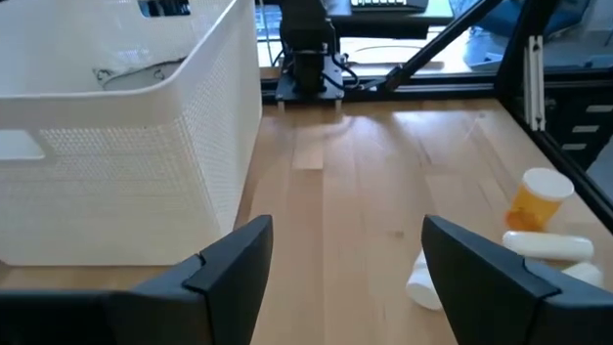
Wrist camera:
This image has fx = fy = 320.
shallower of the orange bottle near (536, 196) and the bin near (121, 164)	bin
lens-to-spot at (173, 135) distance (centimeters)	22.3
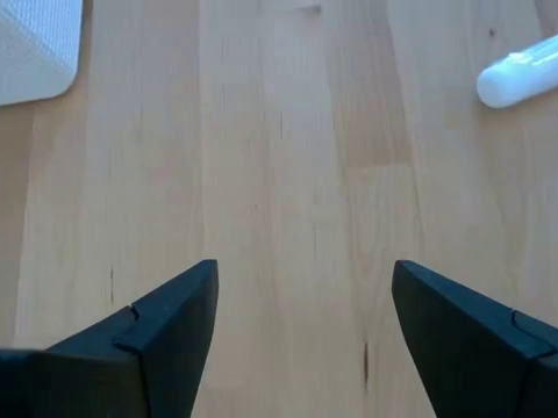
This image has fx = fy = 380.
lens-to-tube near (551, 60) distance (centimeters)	23.5
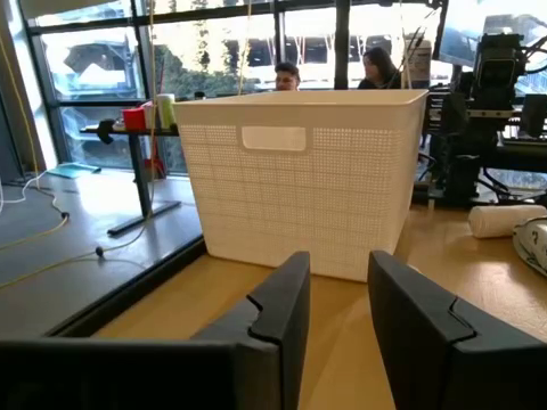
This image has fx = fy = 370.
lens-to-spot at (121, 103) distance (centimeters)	383.9
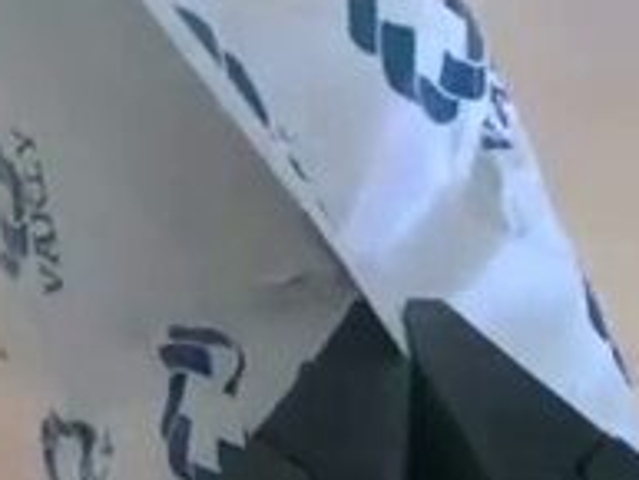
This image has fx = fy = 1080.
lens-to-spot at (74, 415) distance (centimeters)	12.4
